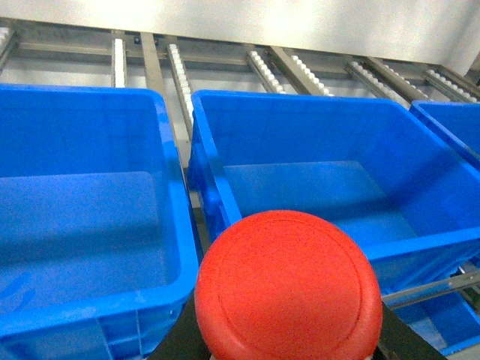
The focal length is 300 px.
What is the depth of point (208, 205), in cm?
37.5
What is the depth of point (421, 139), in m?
0.570
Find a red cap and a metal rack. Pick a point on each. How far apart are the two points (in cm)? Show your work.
Red cap: at (287, 290), depth ≈ 6.0 cm
Metal rack: at (43, 54), depth ≈ 90.1 cm
Offset in the image plane ≈ 74.5 cm
Depth offset = 90.1 - 6.0 = 84.1 cm
Distance = sqrt(offset in the image plane^2 + depth offset^2) = sqrt(74.5^2 + 84.1^2) = 112.4 cm
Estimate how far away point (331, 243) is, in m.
0.067
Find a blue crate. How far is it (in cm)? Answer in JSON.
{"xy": [99, 262], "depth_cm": 41.6}
